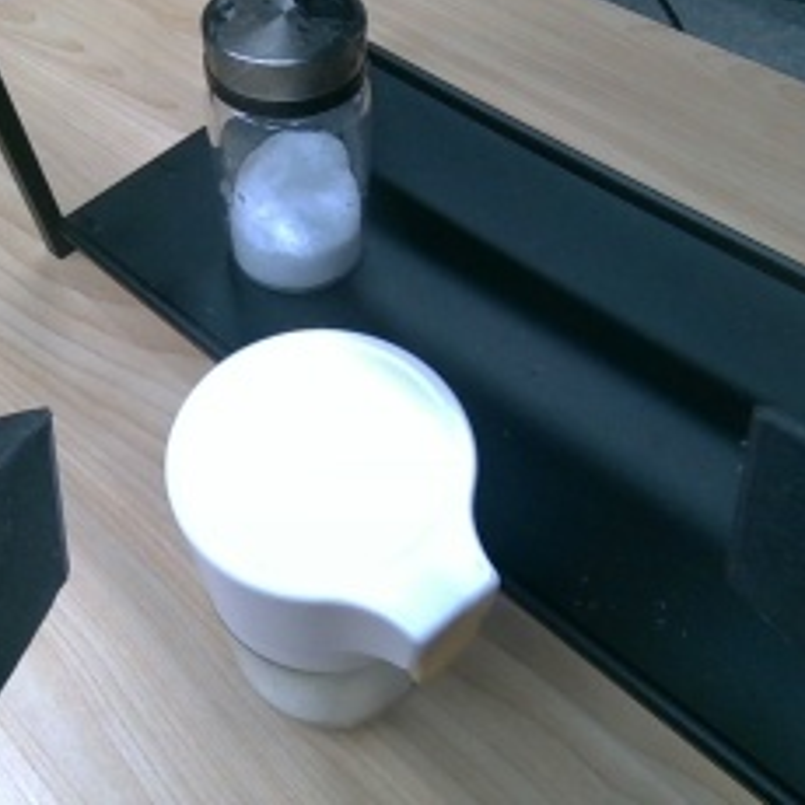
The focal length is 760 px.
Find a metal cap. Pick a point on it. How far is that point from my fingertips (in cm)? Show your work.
Where the fingertips would meet: at (380, 443), depth ≈ 11.2 cm
Metal cap: at (281, 22), depth ≈ 24.4 cm
Ahead = object depth - fingertip depth = 24.4 - 11.2 = 13.2 cm
Right of the fingertips ≈ -2.1 cm
Down from the fingertips ≈ -12.6 cm
Total distance = sqrt(ahead^2 + right^2 + down^2) = sqrt(13.2^2 + (-2.1)^2 + (-12.6)^2) = 18.4 cm
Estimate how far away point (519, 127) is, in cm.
37.1
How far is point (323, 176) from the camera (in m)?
0.274
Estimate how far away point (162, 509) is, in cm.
28.2
